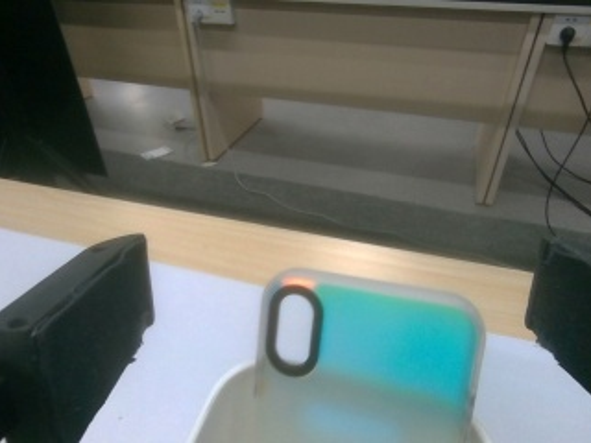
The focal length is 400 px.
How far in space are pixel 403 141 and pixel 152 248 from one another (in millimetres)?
1835

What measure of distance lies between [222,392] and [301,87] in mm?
1503

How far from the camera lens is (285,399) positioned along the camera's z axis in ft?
0.485

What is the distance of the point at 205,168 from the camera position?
1797 millimetres

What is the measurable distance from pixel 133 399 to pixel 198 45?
59.91 inches

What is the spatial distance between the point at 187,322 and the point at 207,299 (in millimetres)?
24

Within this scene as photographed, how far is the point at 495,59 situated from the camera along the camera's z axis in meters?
1.299

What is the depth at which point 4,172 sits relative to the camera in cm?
138.2

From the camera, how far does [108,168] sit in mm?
1797

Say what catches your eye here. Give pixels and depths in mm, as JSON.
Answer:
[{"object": "translucent teal phone case", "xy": [372, 355], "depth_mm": 136}]

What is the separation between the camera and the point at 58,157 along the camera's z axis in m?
1.374

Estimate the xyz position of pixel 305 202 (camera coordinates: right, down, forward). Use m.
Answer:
(0.041, -0.077, 1.593)

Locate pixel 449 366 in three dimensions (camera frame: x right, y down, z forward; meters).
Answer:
(0.051, 0.048, 0.133)

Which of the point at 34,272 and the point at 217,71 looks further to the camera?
the point at 217,71

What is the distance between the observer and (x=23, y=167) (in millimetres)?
1401

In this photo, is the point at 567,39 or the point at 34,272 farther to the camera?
the point at 567,39

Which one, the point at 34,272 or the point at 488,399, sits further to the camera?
the point at 34,272

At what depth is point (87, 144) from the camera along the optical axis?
1360 millimetres
